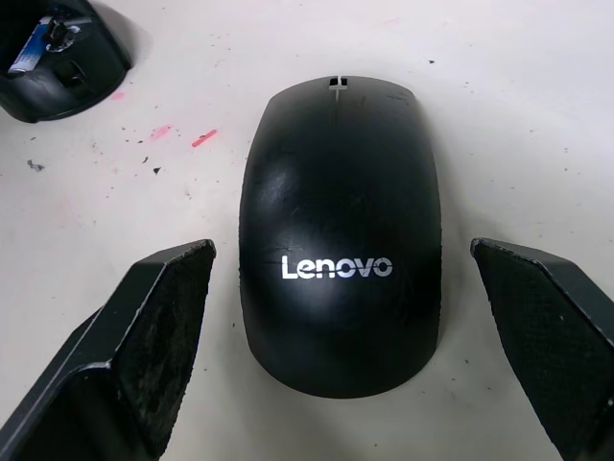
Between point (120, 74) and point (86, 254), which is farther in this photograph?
point (120, 74)

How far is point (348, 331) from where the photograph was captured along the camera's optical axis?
0.087 m

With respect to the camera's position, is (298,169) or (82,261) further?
(82,261)

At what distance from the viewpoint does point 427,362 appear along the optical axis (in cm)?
9.8

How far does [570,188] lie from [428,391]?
81mm

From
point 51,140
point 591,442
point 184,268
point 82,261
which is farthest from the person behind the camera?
point 51,140

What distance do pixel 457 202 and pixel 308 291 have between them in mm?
64

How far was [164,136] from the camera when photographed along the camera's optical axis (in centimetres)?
15.7

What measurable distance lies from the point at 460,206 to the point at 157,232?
0.104 m

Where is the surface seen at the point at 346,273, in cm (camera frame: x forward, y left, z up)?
(9.0, -0.9, -1.1)

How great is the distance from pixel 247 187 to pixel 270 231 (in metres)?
0.020

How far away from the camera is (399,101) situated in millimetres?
122

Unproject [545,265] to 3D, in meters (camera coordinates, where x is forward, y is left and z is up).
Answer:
(0.072, -0.046, -0.007)

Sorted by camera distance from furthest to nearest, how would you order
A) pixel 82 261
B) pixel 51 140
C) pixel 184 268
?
pixel 51 140 > pixel 82 261 > pixel 184 268

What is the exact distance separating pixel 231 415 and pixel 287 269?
0.138 feet

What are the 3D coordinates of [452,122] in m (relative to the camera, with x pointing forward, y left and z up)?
(0.141, -0.054, 0.039)

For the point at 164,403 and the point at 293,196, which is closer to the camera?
the point at 164,403

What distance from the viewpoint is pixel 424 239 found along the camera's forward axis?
9.6cm

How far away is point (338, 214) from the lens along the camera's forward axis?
95 millimetres

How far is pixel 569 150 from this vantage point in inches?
5.09

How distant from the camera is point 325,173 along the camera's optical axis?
9.9 centimetres

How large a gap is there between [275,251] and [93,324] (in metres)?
0.044

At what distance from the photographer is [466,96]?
14.7 centimetres
